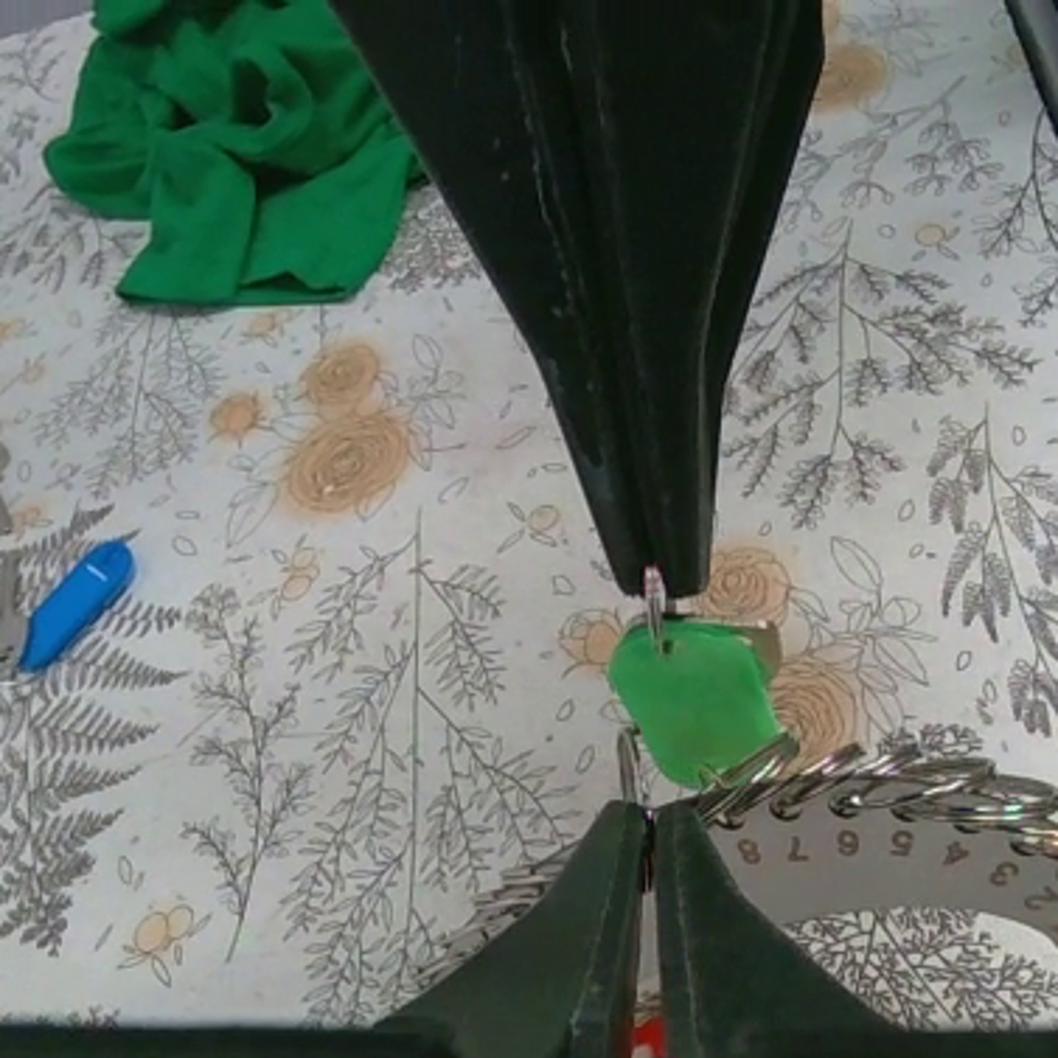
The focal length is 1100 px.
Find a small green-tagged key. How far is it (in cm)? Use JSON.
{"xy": [694, 694], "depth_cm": 16.0}
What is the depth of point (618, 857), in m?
0.122
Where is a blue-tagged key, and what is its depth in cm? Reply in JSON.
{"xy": [99, 576], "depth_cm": 33.7}
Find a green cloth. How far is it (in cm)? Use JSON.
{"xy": [231, 127], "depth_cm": 41.7}
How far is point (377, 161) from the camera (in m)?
0.410
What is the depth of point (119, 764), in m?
0.303
